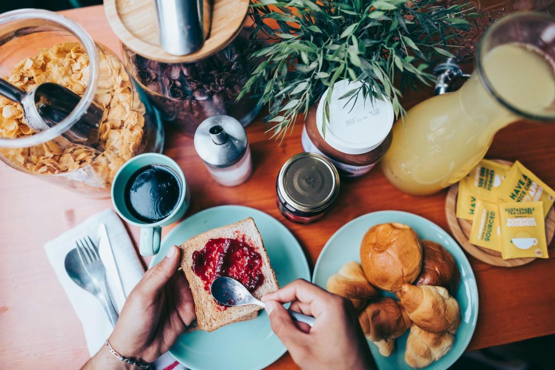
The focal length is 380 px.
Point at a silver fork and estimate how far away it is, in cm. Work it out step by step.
Pixel: (96, 274)
Opposite edges: (83, 238), (115, 326)
Size in pixels = √((115 - 83)² + (326 - 238)²) = 94 px
Actual size ≈ 12.2 cm
Distance = focal length · actual size / size in pixels = 380 · 12.2 / 94 = 49.3 cm
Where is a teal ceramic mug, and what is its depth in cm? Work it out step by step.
Pixel: (124, 211)
Opposite edges: (145, 154), (152, 255)
Size in pixels = √((152 - 145)² + (255 - 154)²) = 101 px
Actual size ≈ 12.1 cm
Distance = focal length · actual size / size in pixels = 380 · 12.1 / 101 = 45.5 cm
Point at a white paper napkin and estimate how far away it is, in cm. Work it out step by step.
Pixel: (86, 299)
Opposite edges: (84, 221), (156, 368)
Size in pixels = √((156 - 84)² + (368 - 221)²) = 164 px
Actual size ≈ 21.2 cm
Distance = focal length · actual size / size in pixels = 380 · 21.2 / 164 = 49.1 cm
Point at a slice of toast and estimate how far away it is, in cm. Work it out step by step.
Pixel: (197, 285)
Opposite edges: (208, 330), (243, 219)
Size in pixels = √((243 - 208)² + (330 - 219)²) = 116 px
Actual size ≈ 14.3 cm
Distance = focal length · actual size / size in pixels = 380 · 14.3 / 116 = 46.8 cm
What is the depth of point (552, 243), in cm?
51.7
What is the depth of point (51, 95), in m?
0.406
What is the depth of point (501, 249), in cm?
49.8
